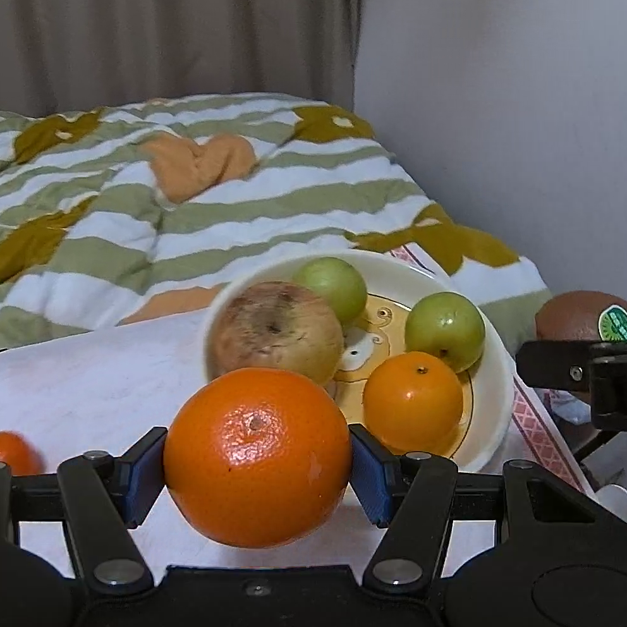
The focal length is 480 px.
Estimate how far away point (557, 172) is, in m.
0.657
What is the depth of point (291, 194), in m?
0.802
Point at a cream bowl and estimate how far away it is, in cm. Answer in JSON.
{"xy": [497, 388], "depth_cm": 27.2}
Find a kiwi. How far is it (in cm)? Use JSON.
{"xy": [589, 318], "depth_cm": 14.9}
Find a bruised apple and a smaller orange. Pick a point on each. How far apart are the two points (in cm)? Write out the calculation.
Bruised apple: at (275, 337), depth ~ 25.3 cm
Smaller orange: at (412, 400), depth ~ 24.1 cm
Gap in the image plane ~ 8.0 cm
Depth gap = 25.3 - 24.1 = 1.2 cm
Total distance = sqrt(gap in the image plane**2 + depth gap**2) = sqrt(8.0**2 + 1.2**2) = 8.1 cm
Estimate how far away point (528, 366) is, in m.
0.160
